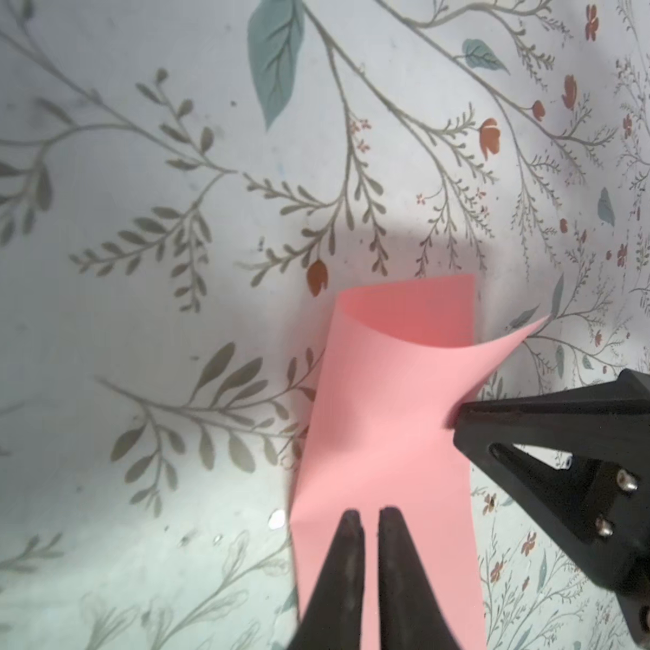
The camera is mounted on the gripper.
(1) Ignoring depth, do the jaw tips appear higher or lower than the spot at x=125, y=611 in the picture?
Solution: Higher.
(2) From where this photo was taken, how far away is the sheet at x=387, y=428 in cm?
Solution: 14.5 centimetres.
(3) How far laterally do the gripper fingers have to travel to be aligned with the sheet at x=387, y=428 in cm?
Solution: 0.6 centimetres to the right.
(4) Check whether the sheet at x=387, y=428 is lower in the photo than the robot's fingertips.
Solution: No.
